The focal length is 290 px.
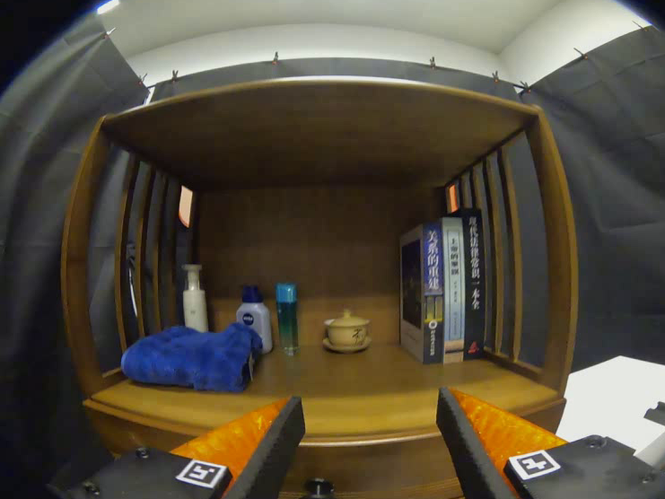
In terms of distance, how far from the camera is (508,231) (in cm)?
36.1

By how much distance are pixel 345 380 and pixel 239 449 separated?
0.310 metres

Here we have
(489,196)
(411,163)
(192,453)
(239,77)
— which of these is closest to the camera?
(192,453)

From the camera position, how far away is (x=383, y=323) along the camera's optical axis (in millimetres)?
592

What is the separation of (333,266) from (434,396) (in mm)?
374

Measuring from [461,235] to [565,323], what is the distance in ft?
0.775

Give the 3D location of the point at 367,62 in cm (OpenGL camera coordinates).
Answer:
(13.9, 114.2, -123.3)

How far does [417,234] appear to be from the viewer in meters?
0.464

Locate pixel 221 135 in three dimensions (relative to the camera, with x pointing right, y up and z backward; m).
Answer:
(-0.162, 0.190, -0.371)

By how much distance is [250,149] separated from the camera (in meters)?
0.432

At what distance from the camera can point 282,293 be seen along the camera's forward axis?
512 mm

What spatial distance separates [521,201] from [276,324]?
801mm

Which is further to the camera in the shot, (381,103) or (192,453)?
(381,103)

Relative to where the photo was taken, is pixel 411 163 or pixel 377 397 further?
pixel 411 163

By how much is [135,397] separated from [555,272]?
0.533m

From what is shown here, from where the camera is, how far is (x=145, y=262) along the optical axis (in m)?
0.406

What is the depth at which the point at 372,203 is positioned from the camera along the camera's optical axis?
0.627 metres

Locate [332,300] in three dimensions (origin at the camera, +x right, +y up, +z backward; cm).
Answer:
(-0.1, -11.9, -59.6)

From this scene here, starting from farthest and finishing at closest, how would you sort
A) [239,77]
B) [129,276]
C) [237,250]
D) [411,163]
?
1. [239,77]
2. [237,250]
3. [411,163]
4. [129,276]

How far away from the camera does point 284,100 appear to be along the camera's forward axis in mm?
303

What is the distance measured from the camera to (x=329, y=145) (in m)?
0.433

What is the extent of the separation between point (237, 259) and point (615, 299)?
1.294 m

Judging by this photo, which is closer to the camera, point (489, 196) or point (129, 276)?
point (129, 276)
